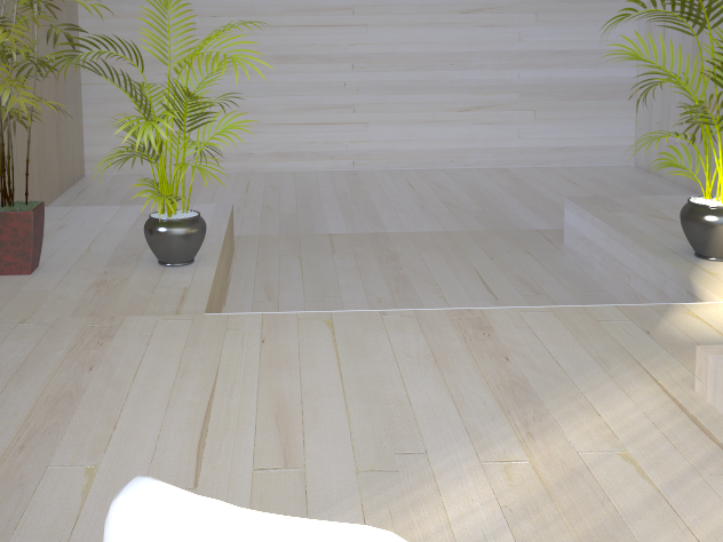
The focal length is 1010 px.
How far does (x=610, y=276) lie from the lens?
16.2ft

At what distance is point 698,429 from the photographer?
2.59 m

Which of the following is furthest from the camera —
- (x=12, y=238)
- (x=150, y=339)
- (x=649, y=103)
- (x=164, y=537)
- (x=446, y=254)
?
(x=649, y=103)

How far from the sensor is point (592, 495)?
225 cm

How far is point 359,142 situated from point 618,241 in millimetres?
3824

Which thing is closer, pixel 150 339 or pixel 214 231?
pixel 150 339

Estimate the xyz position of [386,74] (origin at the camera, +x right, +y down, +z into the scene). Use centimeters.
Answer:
(20, -160, 818)

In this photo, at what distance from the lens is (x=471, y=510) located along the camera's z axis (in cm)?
219

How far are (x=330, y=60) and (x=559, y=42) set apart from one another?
189cm

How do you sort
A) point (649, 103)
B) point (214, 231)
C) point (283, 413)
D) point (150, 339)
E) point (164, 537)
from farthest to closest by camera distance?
1. point (649, 103)
2. point (214, 231)
3. point (150, 339)
4. point (283, 413)
5. point (164, 537)

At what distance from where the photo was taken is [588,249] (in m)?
5.26

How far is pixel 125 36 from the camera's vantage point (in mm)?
7935

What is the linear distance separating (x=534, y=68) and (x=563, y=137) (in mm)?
634

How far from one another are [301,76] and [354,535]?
7.63 meters

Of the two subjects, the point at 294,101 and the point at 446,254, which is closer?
the point at 446,254

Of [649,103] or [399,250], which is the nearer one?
[399,250]

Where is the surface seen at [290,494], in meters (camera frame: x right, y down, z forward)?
(-0.16, 0.48, 2.25)

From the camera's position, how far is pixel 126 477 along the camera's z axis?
232cm

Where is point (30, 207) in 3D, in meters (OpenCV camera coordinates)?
(-1.32, -0.25, 3.98)

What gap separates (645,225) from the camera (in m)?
4.91

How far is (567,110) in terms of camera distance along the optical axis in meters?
8.37

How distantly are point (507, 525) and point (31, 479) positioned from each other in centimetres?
105

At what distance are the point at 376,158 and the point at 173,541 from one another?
302 inches
